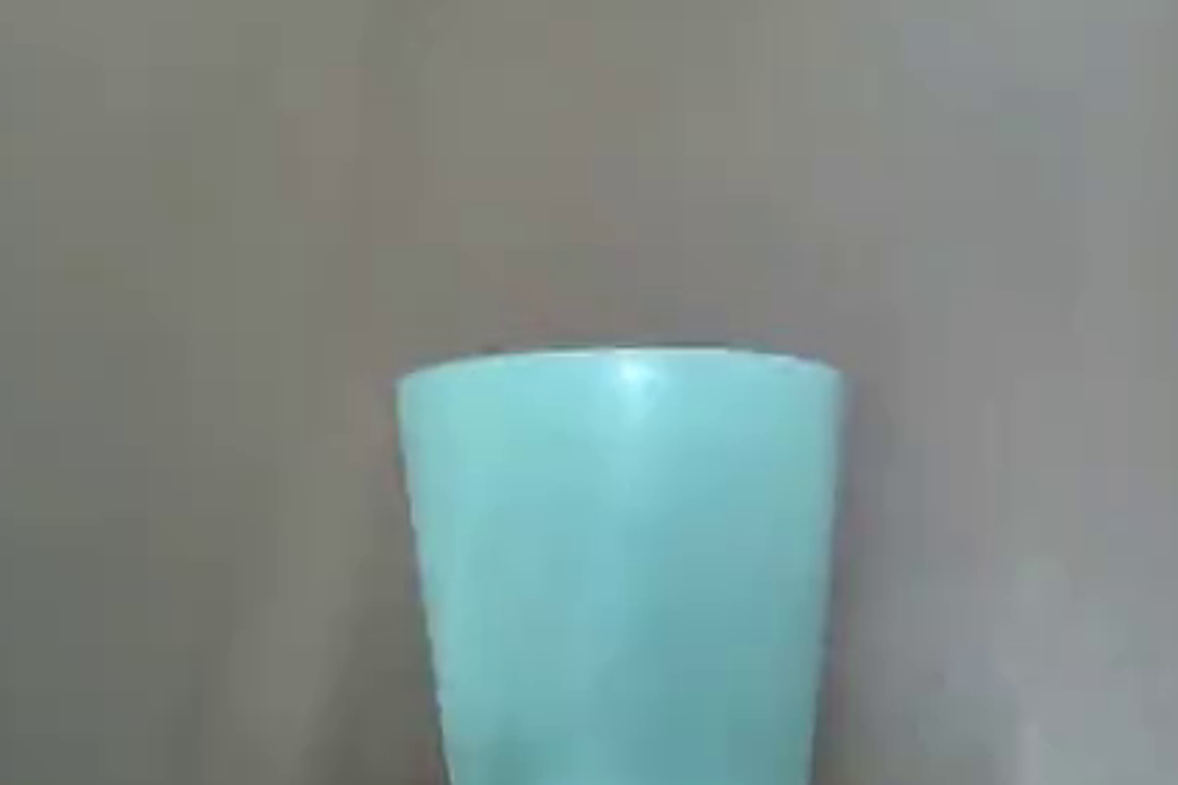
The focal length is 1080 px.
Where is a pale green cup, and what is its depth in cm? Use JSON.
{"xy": [622, 510], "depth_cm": 15.1}
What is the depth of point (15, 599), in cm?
22.5
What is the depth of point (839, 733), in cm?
20.9
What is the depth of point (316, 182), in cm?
23.4
